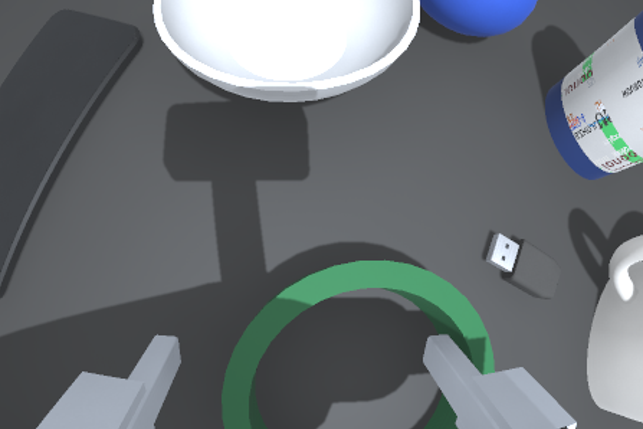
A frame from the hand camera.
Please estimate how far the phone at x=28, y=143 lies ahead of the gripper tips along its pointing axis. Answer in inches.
Roughly 1.4 in ahead of the tips.

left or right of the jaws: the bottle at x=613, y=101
My answer: right.

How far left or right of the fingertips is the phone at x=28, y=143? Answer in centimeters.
Looks like 12.6 cm to the left.

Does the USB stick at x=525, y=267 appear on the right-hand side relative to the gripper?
Yes.

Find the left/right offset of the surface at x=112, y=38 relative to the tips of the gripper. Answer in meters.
0.089 m to the left, more or less.

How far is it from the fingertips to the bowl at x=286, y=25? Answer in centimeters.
Roughly 13.6 cm.

